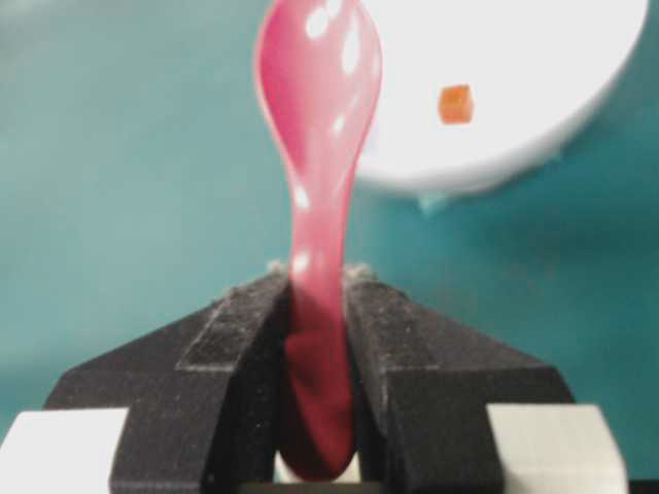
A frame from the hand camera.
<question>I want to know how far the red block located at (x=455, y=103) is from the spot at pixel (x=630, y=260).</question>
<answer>10.7 cm</answer>
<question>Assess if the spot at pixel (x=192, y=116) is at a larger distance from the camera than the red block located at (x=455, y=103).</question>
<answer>yes</answer>
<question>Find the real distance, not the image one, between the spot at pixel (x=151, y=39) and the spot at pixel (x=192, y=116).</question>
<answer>11.5 cm</answer>
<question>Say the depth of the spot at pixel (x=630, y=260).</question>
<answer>26.6 cm</answer>
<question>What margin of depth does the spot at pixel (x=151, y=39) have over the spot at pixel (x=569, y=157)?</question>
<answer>19.5 cm</answer>
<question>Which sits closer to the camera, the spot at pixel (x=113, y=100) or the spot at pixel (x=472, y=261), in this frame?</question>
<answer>the spot at pixel (x=472, y=261)</answer>
